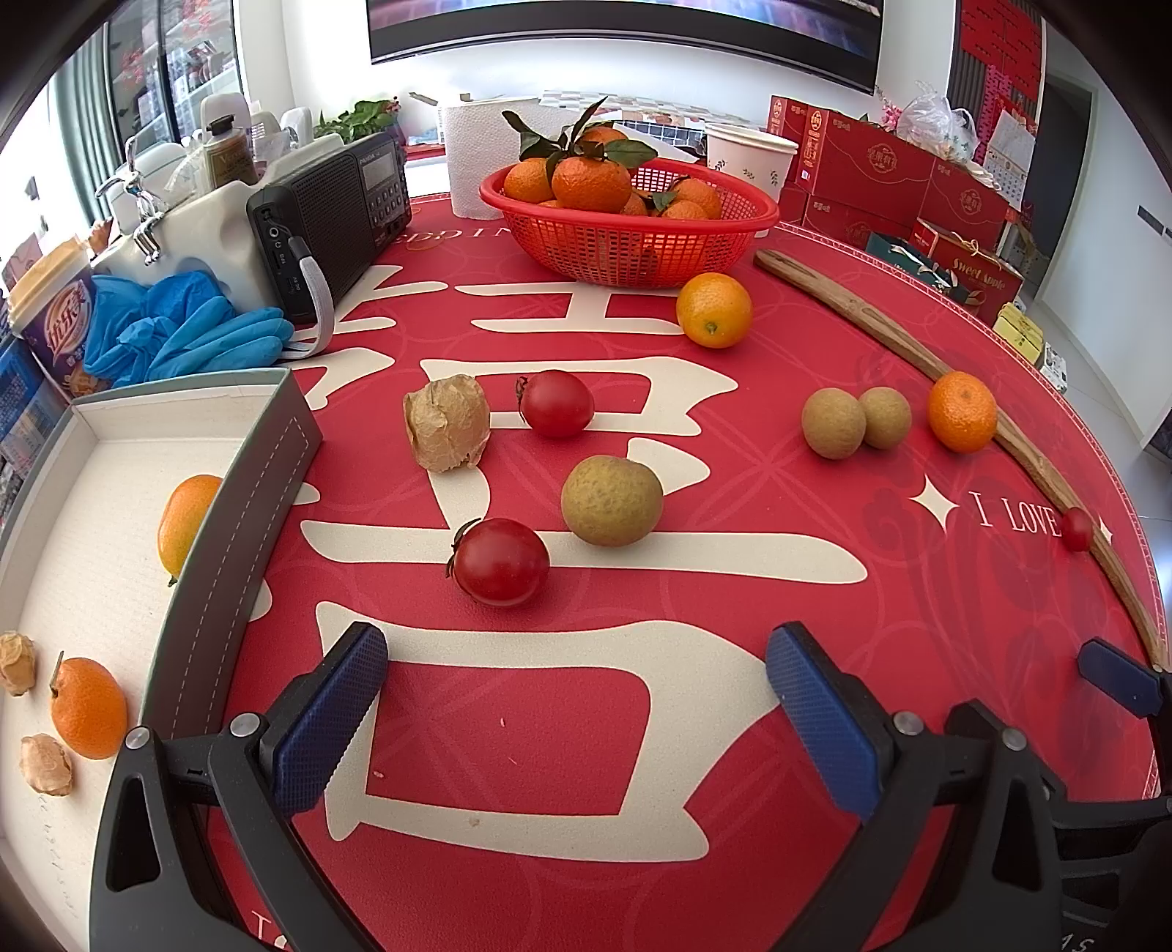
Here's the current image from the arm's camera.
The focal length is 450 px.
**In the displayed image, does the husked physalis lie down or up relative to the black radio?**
down

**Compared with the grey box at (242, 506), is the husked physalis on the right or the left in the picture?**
right

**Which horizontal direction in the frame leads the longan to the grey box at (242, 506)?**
left

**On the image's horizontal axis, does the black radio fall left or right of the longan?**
left

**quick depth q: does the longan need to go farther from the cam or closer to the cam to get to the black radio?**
farther

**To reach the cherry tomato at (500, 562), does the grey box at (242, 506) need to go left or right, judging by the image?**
right

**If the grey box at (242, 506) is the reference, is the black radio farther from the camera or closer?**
farther

